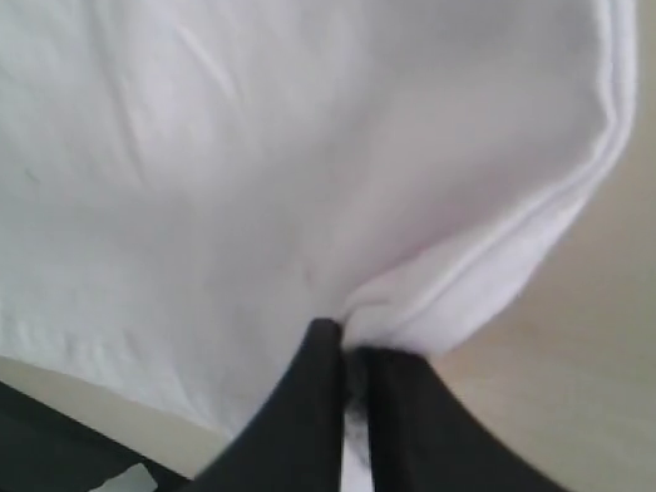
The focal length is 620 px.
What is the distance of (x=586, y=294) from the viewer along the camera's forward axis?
0.378 feet

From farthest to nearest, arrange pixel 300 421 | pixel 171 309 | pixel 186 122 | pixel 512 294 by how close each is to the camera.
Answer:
pixel 171 309 → pixel 186 122 → pixel 512 294 → pixel 300 421

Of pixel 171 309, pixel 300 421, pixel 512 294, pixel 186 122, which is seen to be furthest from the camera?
pixel 171 309

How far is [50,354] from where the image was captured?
0.921 ft

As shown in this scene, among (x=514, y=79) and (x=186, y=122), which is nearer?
(x=514, y=79)

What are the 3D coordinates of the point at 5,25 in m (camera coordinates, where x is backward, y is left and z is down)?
(-0.172, 0.089, -0.061)

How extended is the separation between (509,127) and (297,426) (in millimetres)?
61

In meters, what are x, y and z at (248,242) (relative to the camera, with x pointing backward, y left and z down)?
(-0.164, 0.021, -0.001)

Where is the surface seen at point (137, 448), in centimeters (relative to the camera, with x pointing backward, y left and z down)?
(-29.9, 8.7, 9.2)

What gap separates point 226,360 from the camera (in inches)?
7.90

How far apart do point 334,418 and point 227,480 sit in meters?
0.02

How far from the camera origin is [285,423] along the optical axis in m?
0.08

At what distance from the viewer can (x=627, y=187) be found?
0.329 feet

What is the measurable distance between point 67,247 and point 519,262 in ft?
0.54

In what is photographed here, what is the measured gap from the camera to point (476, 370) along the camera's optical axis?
14.2 cm

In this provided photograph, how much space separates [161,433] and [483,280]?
0.19 m

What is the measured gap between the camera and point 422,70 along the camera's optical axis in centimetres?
11.0

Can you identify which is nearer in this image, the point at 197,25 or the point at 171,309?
the point at 197,25

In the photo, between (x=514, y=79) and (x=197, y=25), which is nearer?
(x=514, y=79)

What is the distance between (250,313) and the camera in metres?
0.18

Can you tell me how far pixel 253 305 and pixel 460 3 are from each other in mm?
105

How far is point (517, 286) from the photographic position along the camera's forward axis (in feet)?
0.40
